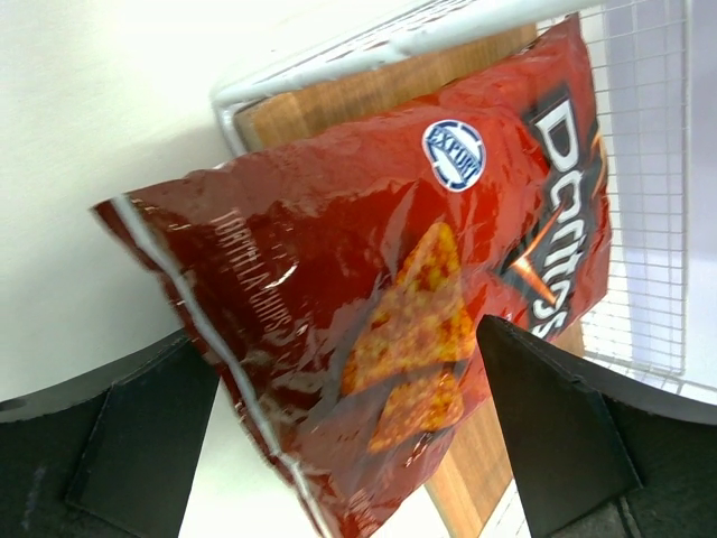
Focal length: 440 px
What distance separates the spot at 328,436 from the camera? 0.138 m.
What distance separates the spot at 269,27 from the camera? 0.148 m.
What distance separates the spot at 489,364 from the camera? 0.146 m.
